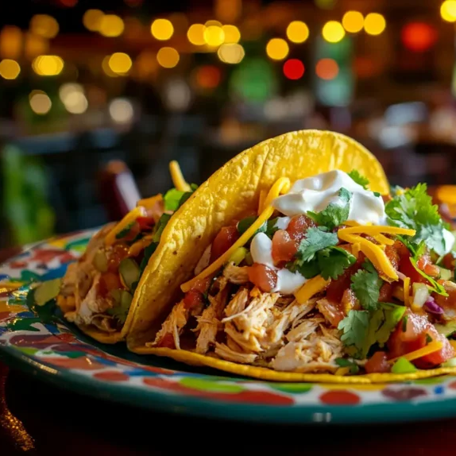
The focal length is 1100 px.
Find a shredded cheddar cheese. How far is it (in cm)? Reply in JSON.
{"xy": [246, 234], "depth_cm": 40.7}
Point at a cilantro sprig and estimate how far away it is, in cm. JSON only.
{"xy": [418, 218], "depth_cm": 43.5}
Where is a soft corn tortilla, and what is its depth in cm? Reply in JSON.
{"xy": [237, 202], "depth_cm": 43.4}
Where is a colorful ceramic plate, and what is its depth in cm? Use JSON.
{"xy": [231, 396], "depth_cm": 33.1}
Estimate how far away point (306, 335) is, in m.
0.39
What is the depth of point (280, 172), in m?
0.45
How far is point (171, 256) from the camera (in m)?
0.41
